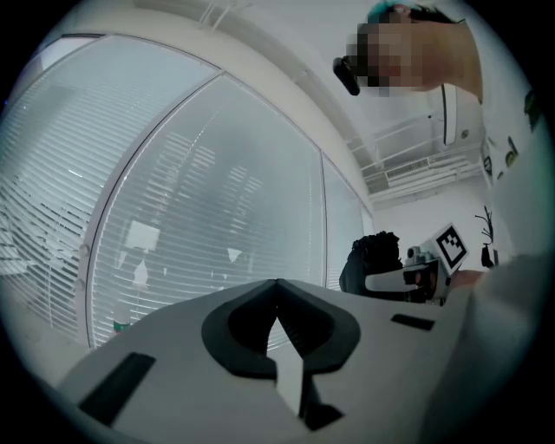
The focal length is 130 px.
Of the surface at (x=173, y=117) and the surface at (x=321, y=208), which is a longer way from the camera?
The surface at (x=321, y=208).
Of the two, the surface at (x=236, y=196) and the surface at (x=200, y=197), which one is farther back?
The surface at (x=236, y=196).
Seen from the camera, which is farther off, the surface at (x=252, y=134) or the surface at (x=311, y=127)?
The surface at (x=311, y=127).
Estimate depth: the surface at (x=264, y=195). [millimetres]
638 millimeters.
